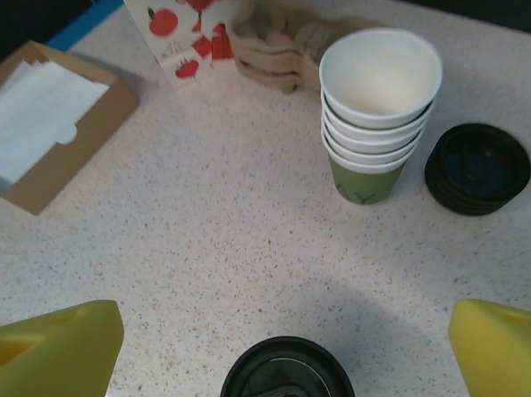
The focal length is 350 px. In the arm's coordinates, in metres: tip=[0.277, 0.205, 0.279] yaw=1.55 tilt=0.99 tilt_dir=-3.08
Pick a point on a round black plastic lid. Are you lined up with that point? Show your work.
Round black plastic lid: at (287, 373)
Going straight down, the gripper lands at: (313, 360)
Gap right in the image ≈ -0.017 m
Gap up in the image ≈ -0.008 m
Image right, in the arm's axes = (cos(yaw), sin(yaw)) = (cos(1.55), sin(1.55)) = (0.021, 1.000)
Image up, in the arm's axes = (-sin(yaw), cos(yaw)) = (-1.000, 0.021)
Move = gap right × image right + gap up × image up = -0.017 × (0.021, 1.000) + (-0.008) × (-1.000, 0.021) = (0.008, -0.017) m
Target = tip + move = (0.277, 0.205) + (0.008, -0.017) = (0.285, 0.188) m
Distance to move = √(0.008² + (-0.017)²) = 0.019 m
Lined up (within 0.02 m)? 0.019 < 0.02, so yes
